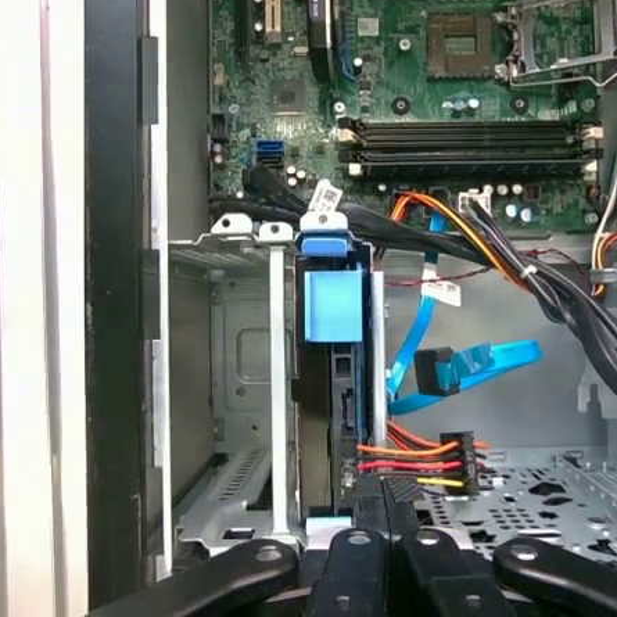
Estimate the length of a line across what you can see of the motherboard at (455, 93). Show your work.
Real size ≈ 24.3 cm
Edge pixels: (212, 93), (598, 93)
Size in pixels = 598 - 212 = 386 px
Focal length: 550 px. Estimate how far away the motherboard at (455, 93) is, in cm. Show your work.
Distance = focal length * real size / size in pixels = 550 * 24.3 / 386 = 34.6 cm
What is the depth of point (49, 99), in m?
0.367
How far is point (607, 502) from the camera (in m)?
0.273
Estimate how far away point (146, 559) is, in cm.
18.8
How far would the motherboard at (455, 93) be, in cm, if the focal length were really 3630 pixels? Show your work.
Distance = focal length * real size / size in pixels = 3630 * 24.3 / 386 = 228.5 cm
